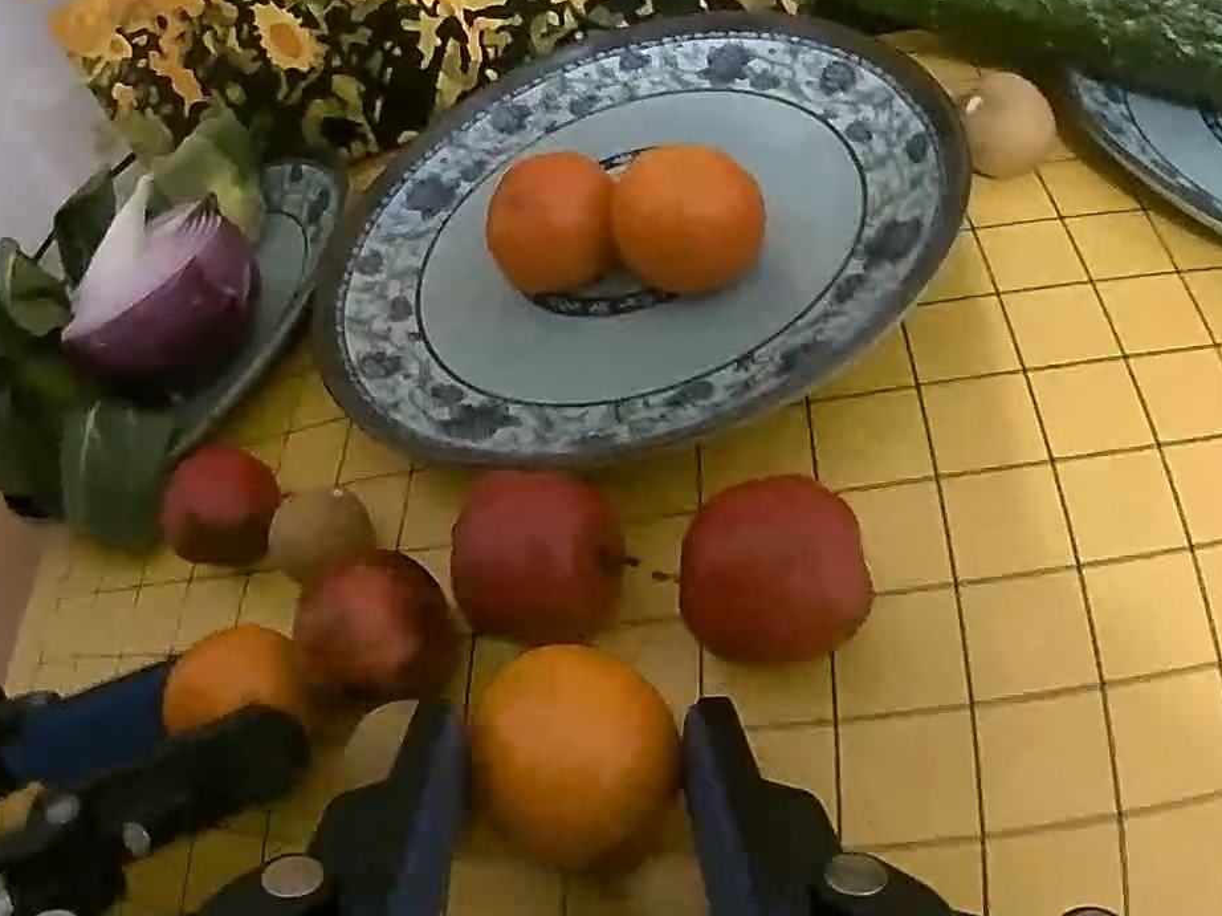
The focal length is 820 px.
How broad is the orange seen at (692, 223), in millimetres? 33mm.
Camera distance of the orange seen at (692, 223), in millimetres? 161mm.
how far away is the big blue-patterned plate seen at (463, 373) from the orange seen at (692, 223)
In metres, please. 0.068m.
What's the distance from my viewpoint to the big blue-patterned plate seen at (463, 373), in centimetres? 19.7cm.
